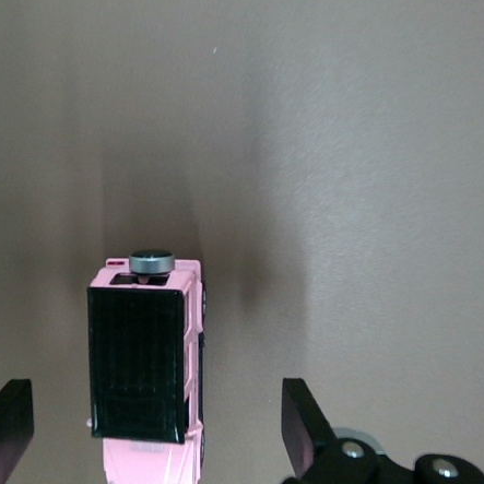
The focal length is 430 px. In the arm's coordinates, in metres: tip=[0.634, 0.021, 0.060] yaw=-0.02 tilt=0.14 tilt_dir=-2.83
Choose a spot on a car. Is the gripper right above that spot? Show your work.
Car: at (145, 297)
Spot straight below the gripper: (166, 366)
Offset right in the image: about -0.009 m
Offset up in the image: about 0.030 m
Image right, in the arm's axes = (cos(yaw), sin(yaw)) = (cos(-0.02), sin(-0.02)) = (1.000, -0.020)
Image up, in the arm's axes = (-sin(yaw), cos(yaw)) = (0.020, 1.000)
Move = offset right * image right + offset up * image up = -0.009 * (1.000, -0.020) + 0.030 * (0.020, 1.000) = (-0.008, 0.030) m
Target = tip + move = (0.634, 0.021) + (-0.008, 0.030) = (0.626, 0.051) m
Length of the move = sqrt((-0.008)^2 + 0.030^2) = 0.031 m
Lined up (within 0.02 m)? 0.031 >= 0.02, so no
